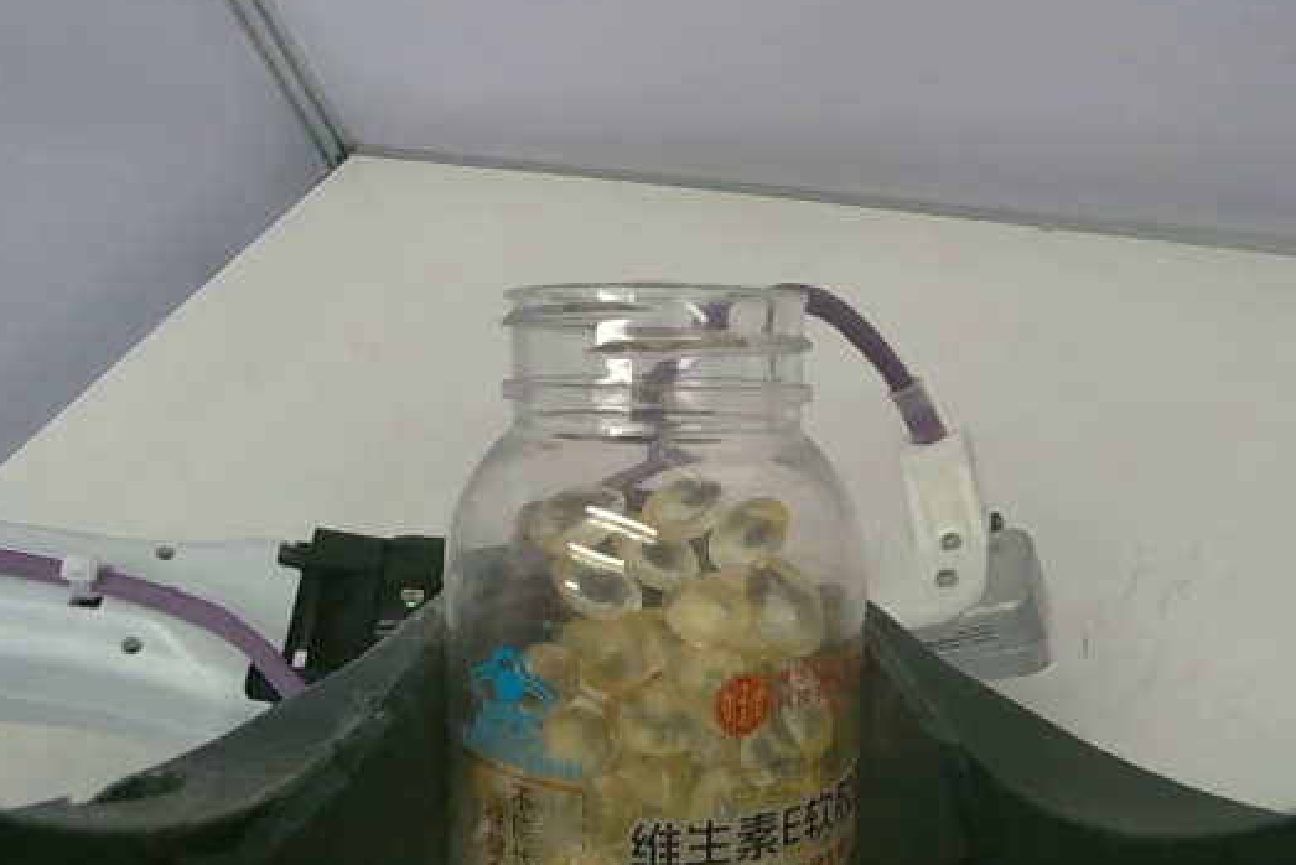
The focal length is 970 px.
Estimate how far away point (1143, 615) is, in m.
0.43
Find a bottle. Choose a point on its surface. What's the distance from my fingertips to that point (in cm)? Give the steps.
Where the fingertips would meet: at (656, 602), depth ≈ 14.9 cm
Bottle: at (652, 598), depth ≈ 9.7 cm
Ahead = object depth − fingertip depth = 9.7 − 14.9 = -5.2 cm
Right of the fingertips ≈ 0.0 cm
Down from the fingertips ≈ -0.7 cm
Distance = √(ahead² + right² + down²) = √((-5.2)² + 0.0² + (-0.7)²) = 5.2 cm
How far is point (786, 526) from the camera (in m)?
0.10
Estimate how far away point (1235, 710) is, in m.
0.39
